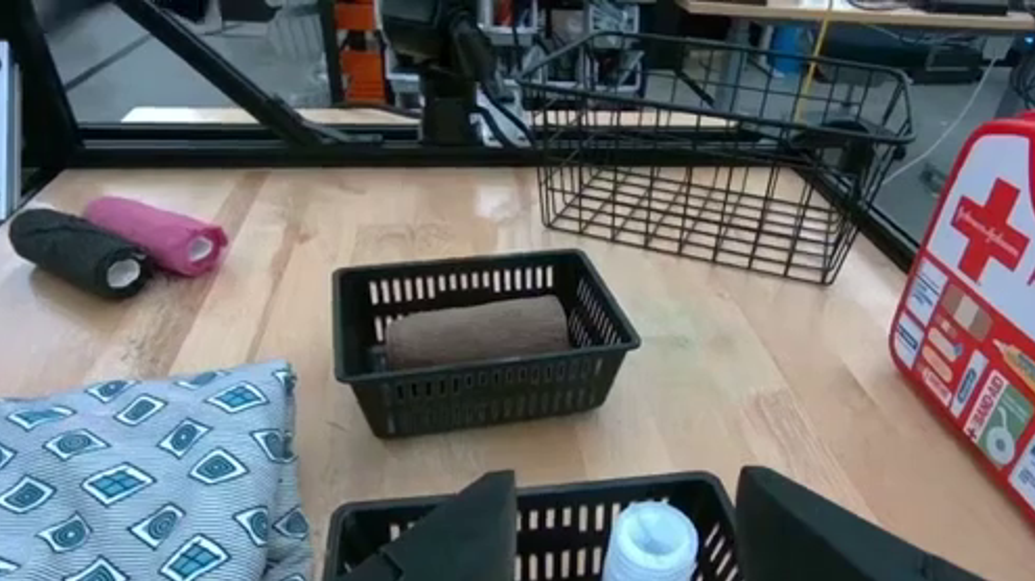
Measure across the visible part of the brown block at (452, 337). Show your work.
True size: about 10.6 cm
Endpoints: (385, 346), (565, 323)
Size in pixels = sqrt((565 - 385)^2 + (346 - 323)^2) = 181 px
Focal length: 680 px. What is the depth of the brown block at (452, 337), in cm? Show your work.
Depth = focal length * true size / size in pixels = 680 * 10.6 / 181 = 39.8 cm
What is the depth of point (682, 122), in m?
0.788
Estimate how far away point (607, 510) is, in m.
0.276
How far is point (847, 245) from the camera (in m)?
0.554
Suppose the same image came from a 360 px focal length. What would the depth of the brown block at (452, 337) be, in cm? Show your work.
Depth = focal length * true size / size in pixels = 360 * 10.6 / 181 = 21.1 cm
